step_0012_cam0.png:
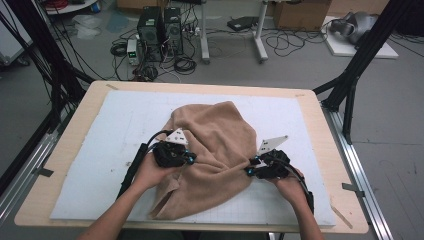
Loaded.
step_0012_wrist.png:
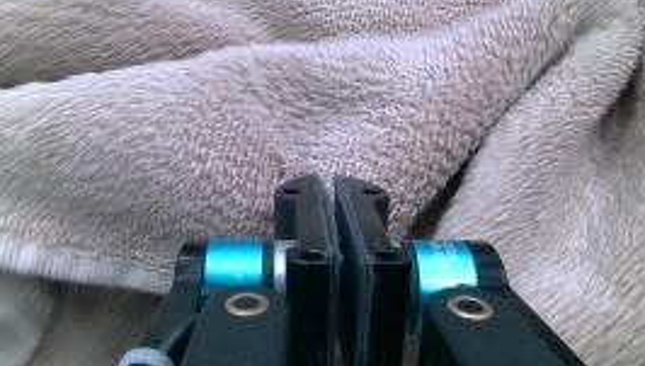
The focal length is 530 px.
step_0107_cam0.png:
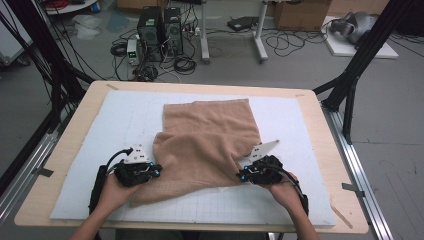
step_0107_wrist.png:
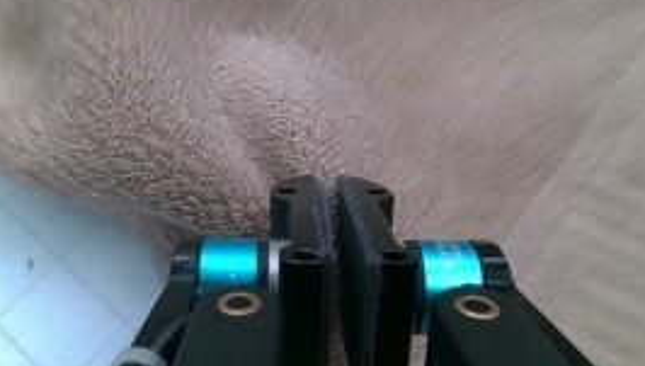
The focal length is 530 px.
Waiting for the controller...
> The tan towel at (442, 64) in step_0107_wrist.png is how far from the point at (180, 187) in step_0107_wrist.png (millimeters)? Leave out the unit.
86
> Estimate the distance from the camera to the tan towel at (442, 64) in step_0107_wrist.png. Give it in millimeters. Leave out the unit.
153
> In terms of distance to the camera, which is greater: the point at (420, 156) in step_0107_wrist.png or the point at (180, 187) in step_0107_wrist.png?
point at (420, 156) in step_0107_wrist.png
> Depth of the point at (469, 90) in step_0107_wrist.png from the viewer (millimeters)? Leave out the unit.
148
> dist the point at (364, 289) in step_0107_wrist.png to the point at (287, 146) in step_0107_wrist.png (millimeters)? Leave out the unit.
47
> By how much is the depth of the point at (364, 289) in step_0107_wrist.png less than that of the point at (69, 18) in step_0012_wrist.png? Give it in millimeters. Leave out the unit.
75
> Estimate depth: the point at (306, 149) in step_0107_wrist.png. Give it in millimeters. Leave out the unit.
118
